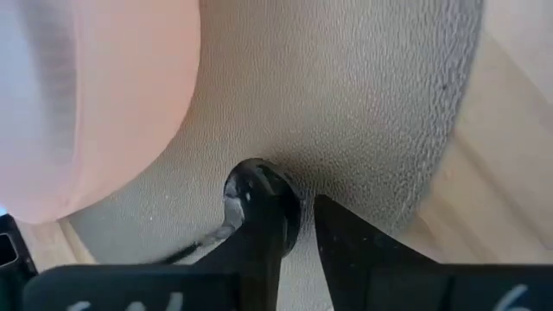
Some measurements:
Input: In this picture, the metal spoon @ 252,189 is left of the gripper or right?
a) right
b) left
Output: b) left
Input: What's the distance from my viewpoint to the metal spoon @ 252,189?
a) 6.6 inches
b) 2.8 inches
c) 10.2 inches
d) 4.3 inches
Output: d) 4.3 inches
